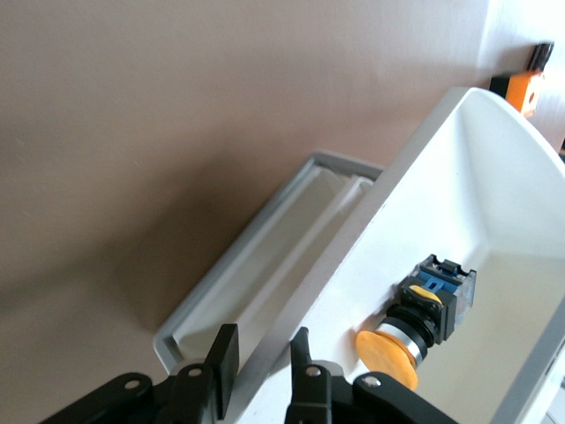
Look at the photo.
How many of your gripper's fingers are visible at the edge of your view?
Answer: Two fingers
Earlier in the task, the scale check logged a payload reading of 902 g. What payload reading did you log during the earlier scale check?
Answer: The payload reading logged earlier was 902 g.
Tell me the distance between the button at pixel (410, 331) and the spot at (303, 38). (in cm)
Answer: 30.5
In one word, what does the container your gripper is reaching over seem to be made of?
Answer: Plastic
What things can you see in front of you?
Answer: White bin, orange-capped push button, grey tray, orange-and-black object
